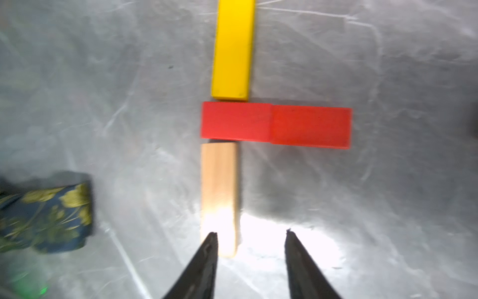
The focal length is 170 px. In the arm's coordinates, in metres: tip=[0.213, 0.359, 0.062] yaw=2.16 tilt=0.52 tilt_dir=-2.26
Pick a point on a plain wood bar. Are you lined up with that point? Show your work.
Plain wood bar: pixel (218, 191)
Where the gripper would land: (255, 209)
Error right in the picture ≈ -0.029 m
Error up in the picture ≈ 0.018 m
Picture right, in the arm's axes = (cos(yaw), sin(yaw)) = (cos(2.16), sin(2.16)) = (-0.556, 0.831)
Picture up, in the arm's axes = (-sin(yaw), cos(yaw)) = (-0.831, -0.556)
Move = error right * picture right + error up * picture up = -0.029 * (-0.556, 0.831) + 0.018 * (-0.831, -0.556) = (0.001, -0.034) m
Goal = tip + move = (0.213, 0.359) + (0.001, -0.034) = (0.214, 0.325) m
Distance to move = sqrt(0.001^2 + (-0.034)^2) = 0.034 m
Lined up (within 0.02 m)? 0.034 >= 0.02, so no
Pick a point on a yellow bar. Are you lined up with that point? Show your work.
Yellow bar: pixel (233, 49)
Where the gripper would land: (255, 209)
Error right in the picture ≈ -0.017 m
Error up in the picture ≈ 0.128 m
Picture right, in the arm's axes = (cos(yaw), sin(yaw)) = (cos(2.16), sin(2.16)) = (-0.556, 0.831)
Picture up, in the arm's axes = (-sin(yaw), cos(yaw)) = (-0.831, -0.556)
Move = error right * picture right + error up * picture up = -0.017 * (-0.556, 0.831) + 0.128 * (-0.831, -0.556) = (-0.097, -0.085) m
Goal = tip + move = (0.213, 0.359) + (-0.097, -0.085) = (0.116, 0.274) m
Distance to move = sqrt((-0.097)^2 + (-0.085)^2) = 0.129 m
Lined up (within 0.02 m)? 0.129 >= 0.02, so no
